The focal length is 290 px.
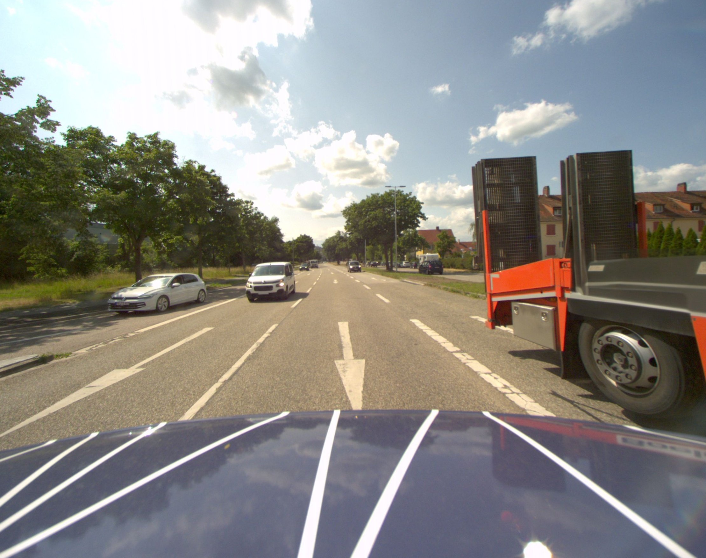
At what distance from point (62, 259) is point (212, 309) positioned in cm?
3167

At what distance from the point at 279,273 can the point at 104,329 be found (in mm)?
7435

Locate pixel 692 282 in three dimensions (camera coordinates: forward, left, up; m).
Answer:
(4.24, -4.64, -0.04)

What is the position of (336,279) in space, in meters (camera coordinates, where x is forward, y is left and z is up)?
(27.70, 1.67, -0.07)

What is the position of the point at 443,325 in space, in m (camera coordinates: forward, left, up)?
(7.58, -2.28, -1.16)

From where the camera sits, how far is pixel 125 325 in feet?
28.7

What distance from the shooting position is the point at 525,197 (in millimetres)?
4792

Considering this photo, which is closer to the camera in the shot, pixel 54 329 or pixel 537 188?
pixel 537 188

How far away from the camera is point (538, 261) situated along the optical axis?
15.8ft

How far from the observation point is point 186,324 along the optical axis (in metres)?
8.74

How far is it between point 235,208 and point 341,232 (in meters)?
43.6

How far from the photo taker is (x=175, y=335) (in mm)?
7200

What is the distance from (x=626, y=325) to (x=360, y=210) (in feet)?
116

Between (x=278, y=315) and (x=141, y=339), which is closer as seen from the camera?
(x=141, y=339)

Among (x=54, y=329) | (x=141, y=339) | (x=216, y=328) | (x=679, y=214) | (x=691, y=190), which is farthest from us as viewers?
(x=691, y=190)

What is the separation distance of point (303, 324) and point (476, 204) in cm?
534

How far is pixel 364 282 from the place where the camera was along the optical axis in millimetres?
23679

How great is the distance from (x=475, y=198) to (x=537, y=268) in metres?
1.50

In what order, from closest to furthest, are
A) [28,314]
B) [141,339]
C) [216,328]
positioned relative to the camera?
1. [141,339]
2. [216,328]
3. [28,314]

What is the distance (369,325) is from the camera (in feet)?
25.3

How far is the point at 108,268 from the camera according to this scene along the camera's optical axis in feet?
124

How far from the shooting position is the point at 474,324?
24.9 ft
